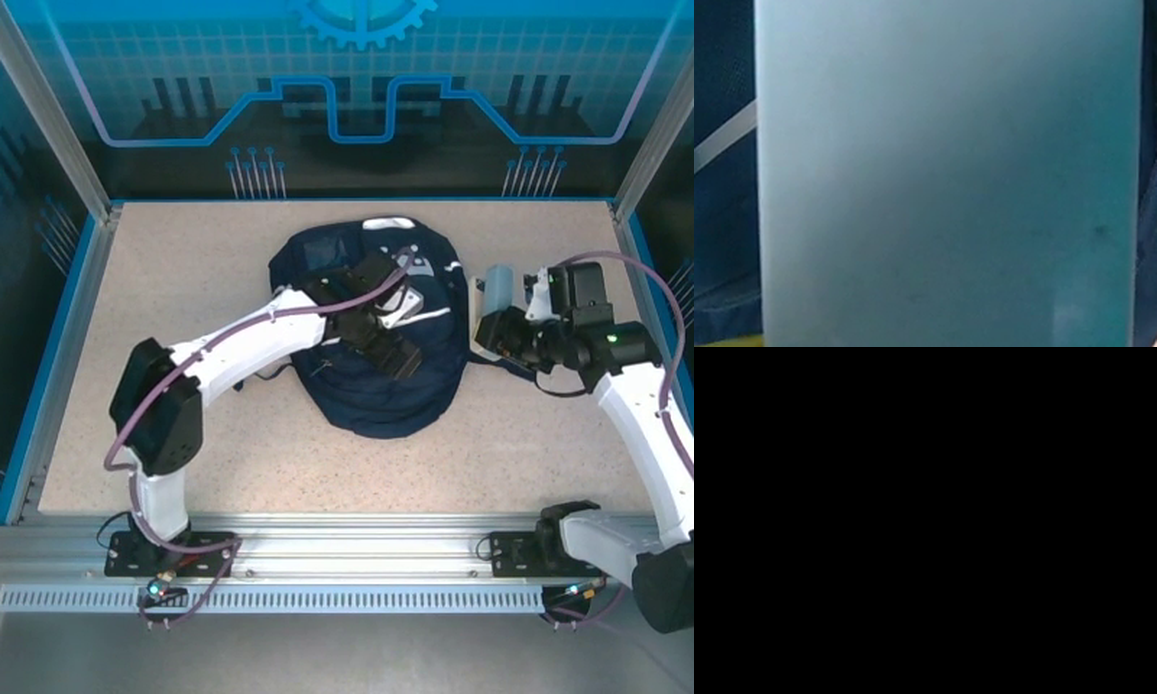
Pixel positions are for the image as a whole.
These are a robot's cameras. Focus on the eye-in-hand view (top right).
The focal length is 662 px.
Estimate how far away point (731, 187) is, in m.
0.257
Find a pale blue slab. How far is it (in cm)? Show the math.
Pixel: (945, 148)
Edges: (761, 179), (1137, 179)
Size in pixels = 1137 - 761 = 376 px
Physical size ≈ 3.2 cm
Distance = focal length * physical size / size in pixels = 662 * 3.2 / 376 = 5.6 cm
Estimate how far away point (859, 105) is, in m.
0.056
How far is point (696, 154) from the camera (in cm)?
27.5
